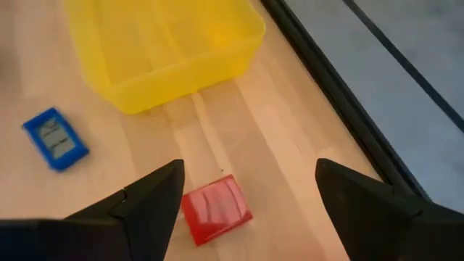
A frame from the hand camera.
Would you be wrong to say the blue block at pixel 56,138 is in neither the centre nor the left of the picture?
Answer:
yes
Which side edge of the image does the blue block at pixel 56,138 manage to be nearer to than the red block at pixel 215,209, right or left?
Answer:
left
